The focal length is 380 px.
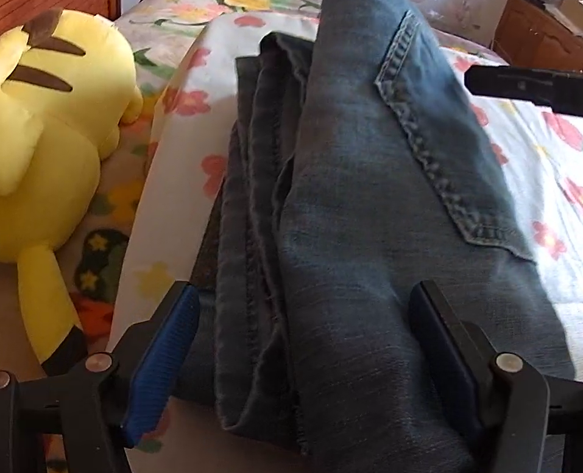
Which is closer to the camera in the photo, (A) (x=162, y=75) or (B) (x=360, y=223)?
(B) (x=360, y=223)

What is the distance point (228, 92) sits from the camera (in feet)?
0.831

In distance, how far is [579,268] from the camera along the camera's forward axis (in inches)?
7.95

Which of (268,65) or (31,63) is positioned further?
(31,63)

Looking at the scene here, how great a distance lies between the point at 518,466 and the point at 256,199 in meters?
0.138

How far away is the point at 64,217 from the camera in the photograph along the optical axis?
36.8cm

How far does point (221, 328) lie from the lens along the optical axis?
0.426 ft

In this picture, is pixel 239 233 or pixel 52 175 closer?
pixel 239 233

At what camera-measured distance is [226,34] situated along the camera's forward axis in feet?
1.018

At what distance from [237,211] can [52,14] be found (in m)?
0.435

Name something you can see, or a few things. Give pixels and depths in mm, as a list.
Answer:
- wooden dresser (551, 36): 1373 mm
- yellow plush (21, 140): 288 mm
- folded jeans (362, 176): 124 mm

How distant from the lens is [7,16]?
1.493 feet

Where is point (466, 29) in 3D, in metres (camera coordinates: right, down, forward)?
(1.018, -1.175, 1.773)

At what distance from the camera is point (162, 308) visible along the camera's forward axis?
98mm

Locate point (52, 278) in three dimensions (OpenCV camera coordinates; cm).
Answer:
(-24.9, 5.0, 33.7)

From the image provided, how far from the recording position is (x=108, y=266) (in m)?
0.410

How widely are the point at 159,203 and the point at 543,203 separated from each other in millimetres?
262

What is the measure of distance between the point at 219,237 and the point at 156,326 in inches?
3.19
